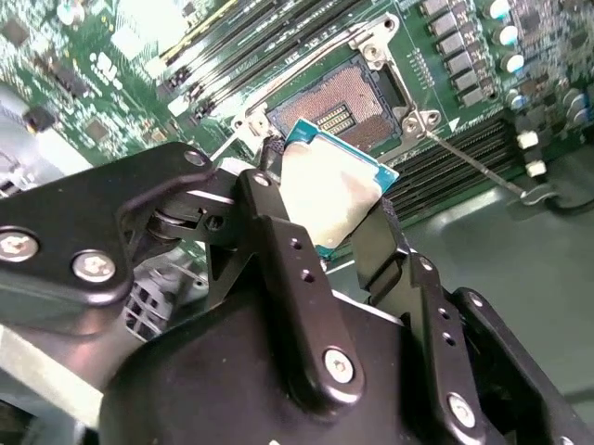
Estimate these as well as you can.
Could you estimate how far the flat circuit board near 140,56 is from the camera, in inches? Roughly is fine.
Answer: The depth is 8 in.
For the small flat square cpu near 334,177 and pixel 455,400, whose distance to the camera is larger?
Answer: It's the small flat square cpu near 334,177.
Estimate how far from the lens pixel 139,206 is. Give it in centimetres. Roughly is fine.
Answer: Maybe 8 cm.
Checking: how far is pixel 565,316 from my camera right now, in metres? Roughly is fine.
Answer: Close to 0.16 m.
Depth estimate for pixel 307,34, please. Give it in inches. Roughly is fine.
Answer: Somewhere near 7 in.
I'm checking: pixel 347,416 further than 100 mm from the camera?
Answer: no
